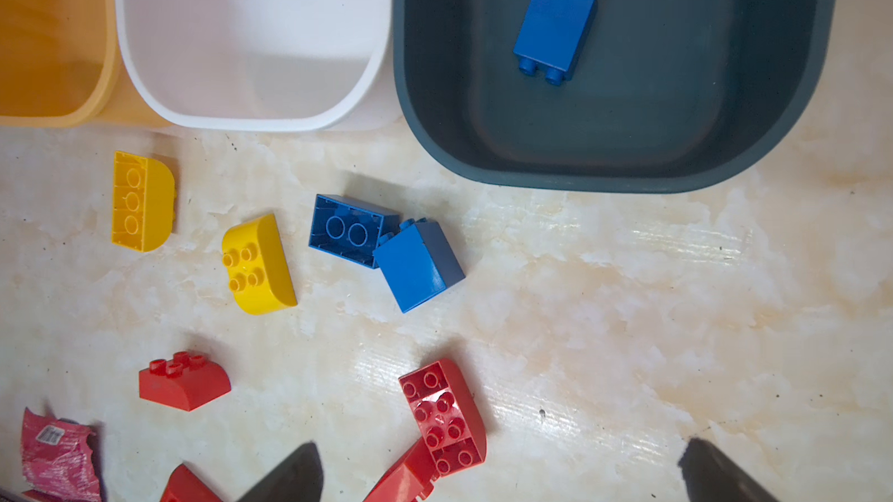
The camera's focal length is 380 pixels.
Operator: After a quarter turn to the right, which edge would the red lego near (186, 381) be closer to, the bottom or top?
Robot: Top.
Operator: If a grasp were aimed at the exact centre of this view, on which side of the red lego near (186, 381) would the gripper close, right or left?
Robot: Right.
